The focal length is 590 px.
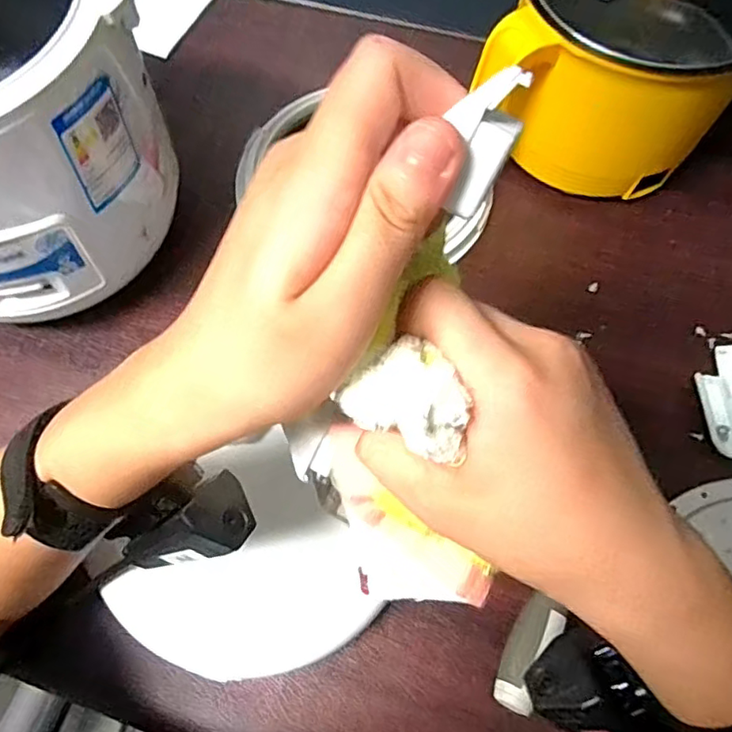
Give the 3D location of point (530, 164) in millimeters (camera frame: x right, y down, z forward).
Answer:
(127, -156, 479)

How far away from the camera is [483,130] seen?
0.156 m

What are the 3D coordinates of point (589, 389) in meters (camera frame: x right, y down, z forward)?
(0.071, 0.008, 0.194)

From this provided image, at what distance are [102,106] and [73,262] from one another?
9.5 centimetres

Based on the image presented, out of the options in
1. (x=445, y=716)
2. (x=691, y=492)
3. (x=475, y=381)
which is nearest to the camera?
(x=475, y=381)

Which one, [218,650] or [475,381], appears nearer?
[475,381]

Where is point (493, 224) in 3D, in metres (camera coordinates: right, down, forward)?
(0.100, -0.111, 0.481)

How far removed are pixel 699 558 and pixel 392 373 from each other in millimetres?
124

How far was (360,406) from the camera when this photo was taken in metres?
0.186

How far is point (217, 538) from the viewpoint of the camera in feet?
0.808

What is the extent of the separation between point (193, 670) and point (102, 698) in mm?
58

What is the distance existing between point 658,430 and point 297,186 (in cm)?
34.6

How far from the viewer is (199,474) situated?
0.868 feet

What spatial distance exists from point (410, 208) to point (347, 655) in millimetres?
280

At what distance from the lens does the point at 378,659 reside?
0.338 m

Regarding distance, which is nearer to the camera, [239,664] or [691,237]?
[239,664]

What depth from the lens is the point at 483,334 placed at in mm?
184

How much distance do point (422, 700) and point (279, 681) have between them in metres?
0.083

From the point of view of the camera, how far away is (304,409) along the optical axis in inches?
7.19

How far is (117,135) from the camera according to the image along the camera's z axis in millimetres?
337

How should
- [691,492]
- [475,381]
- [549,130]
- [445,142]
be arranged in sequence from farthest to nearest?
[549,130] → [691,492] → [475,381] → [445,142]

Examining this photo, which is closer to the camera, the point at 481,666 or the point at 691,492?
the point at 481,666

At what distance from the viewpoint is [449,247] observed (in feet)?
1.514
